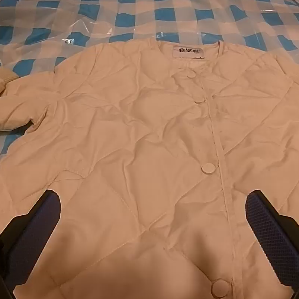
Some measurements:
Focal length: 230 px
Could you check if point <117, 0> is closer to the camera than 130cm?
(A) Yes
(B) No
-> A
Could you check if the cream jacket at <152, 153> is closer to the camera than 13cm?
(A) No
(B) Yes
-> A
Could you check if point <104, 265> is closer to the camera than 13cm?
(A) No
(B) Yes
-> A
Could you check if point <198, 54> is closer to the camera than 20cm?
(A) Yes
(B) No
-> B
Could you check if point <281, 17> is closer to the camera than 100cm?
(A) Yes
(B) No
-> A
